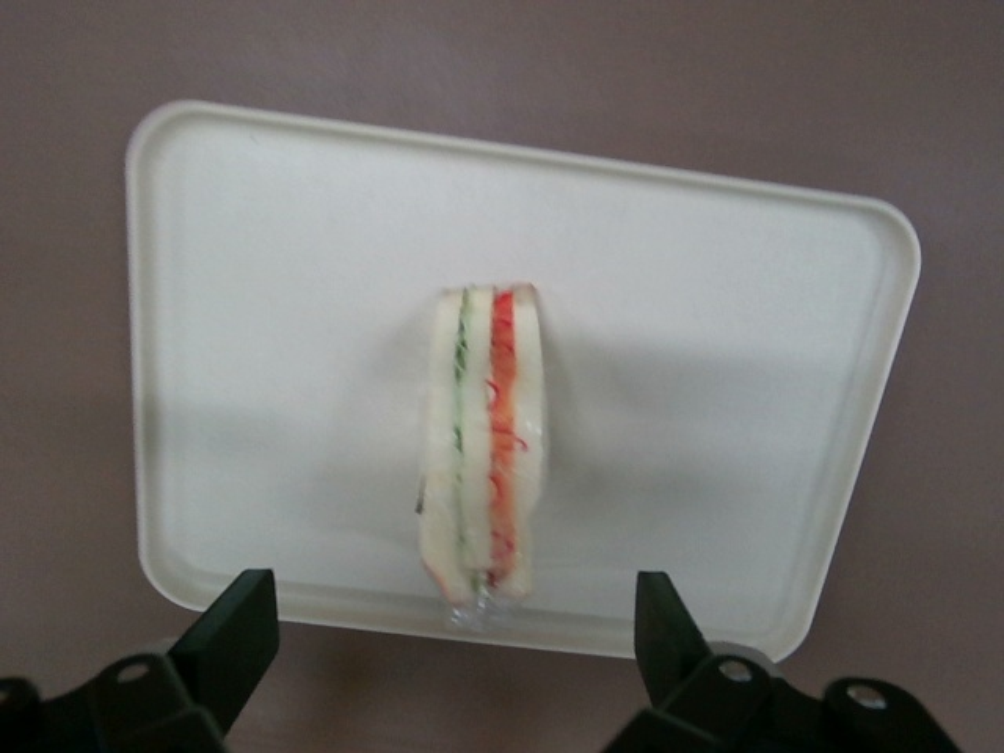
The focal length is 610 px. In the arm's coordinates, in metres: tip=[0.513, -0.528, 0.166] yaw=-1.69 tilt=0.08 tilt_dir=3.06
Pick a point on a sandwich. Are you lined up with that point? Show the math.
Sandwich: pixel (485, 446)
Where the gripper would land: (474, 458)
Gap right in the image: about 0.005 m
Gap up in the image: about 0.004 m
Image right, in the arm's axes = (cos(yaw), sin(yaw)) = (cos(-1.69), sin(-1.69)) = (-0.119, -0.993)
Image up, in the arm's axes = (-sin(yaw), cos(yaw)) = (0.993, -0.119)
Move = gap right * image right + gap up * image up = 0.005 * (-0.119, -0.993) + 0.004 * (0.993, -0.119) = (0.003, -0.005) m
New position = tip + move = (0.513, -0.528) + (0.003, -0.005) = (0.516, -0.533) m
Length of the move = sqrt(0.003^2 + (-0.005)^2) = 0.006 m
Lined up (within 0.02 m)? 0.006 < 0.02, so yes
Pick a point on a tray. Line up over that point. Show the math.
Tray: pixel (284, 312)
Where the gripper would land: (474, 458)
Gap right in the image: about -0.098 m
Gap up in the image: about 0.052 m
Image right, in the arm's axes = (cos(yaw), sin(yaw)) = (cos(-1.69), sin(-1.69)) = (-0.119, -0.993)
Image up, in the arm's axes = (-sin(yaw), cos(yaw)) = (0.993, -0.119)
Move = gap right * image right + gap up * image up = -0.098 * (-0.119, -0.993) + 0.052 * (0.993, -0.119) = (0.063, 0.091) m
New position = tip + move = (0.513, -0.528) + (0.063, 0.091) = (0.576, -0.437) m
Length of the move = sqrt(0.063^2 + 0.091^2) = 0.111 m
Lined up before moving (within 0.02 m)? 0.111 >= 0.02, so no
